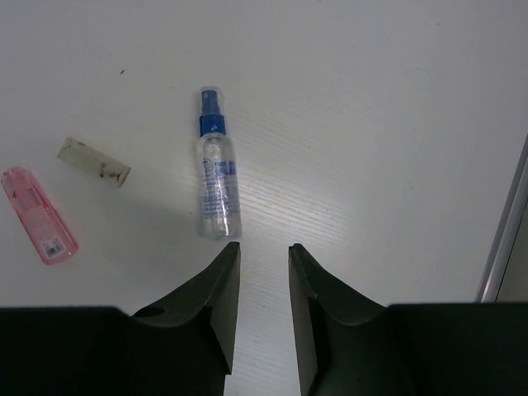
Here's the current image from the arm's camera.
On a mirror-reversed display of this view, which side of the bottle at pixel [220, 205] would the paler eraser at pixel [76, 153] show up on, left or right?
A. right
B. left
A.
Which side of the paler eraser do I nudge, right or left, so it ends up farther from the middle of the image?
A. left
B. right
B.
